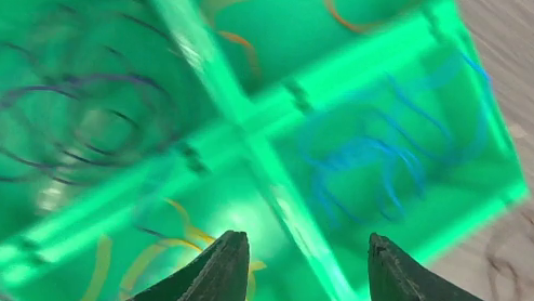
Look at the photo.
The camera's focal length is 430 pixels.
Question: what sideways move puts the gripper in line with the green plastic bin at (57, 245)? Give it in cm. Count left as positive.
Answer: +12.2

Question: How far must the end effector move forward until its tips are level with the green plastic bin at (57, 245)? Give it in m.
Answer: 0.029

